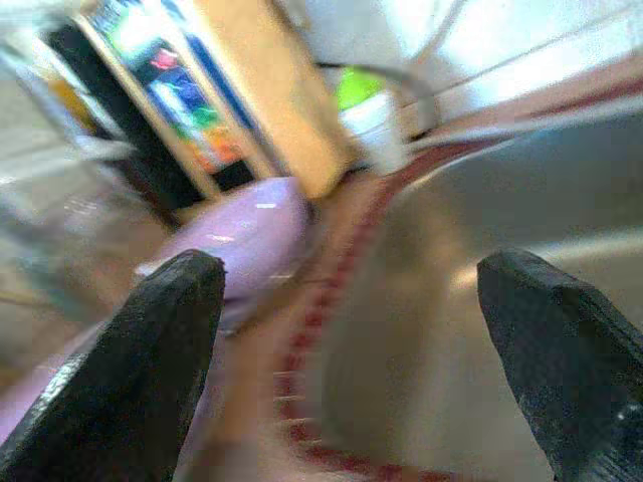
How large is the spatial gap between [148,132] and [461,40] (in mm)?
361

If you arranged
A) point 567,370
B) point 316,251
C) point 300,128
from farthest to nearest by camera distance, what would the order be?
point 300,128, point 316,251, point 567,370

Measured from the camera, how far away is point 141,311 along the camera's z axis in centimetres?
6.8

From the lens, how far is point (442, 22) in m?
0.421

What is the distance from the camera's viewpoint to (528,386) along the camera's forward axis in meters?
0.079

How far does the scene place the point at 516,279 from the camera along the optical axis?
83 mm

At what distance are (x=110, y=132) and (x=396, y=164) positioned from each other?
346mm

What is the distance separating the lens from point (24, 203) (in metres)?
0.394

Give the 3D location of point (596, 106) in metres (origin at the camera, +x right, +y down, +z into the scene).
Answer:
(0.229, -0.108, 0.333)

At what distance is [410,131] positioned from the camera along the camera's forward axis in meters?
0.476

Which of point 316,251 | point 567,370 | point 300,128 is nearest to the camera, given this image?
point 567,370

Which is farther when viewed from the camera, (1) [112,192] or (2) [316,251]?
(1) [112,192]

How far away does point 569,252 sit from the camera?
0.399m

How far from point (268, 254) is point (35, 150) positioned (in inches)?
10.97

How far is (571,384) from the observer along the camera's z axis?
2.63 inches

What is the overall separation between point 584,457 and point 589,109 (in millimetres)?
355

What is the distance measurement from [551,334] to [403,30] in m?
0.444

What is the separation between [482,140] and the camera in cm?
39.7

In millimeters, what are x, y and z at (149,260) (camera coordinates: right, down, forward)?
(-191, 27, 449)

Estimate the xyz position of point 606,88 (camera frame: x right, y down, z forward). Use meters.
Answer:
(0.248, -0.128, 0.347)

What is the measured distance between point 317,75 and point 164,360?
0.459 m

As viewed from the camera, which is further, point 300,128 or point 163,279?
point 300,128
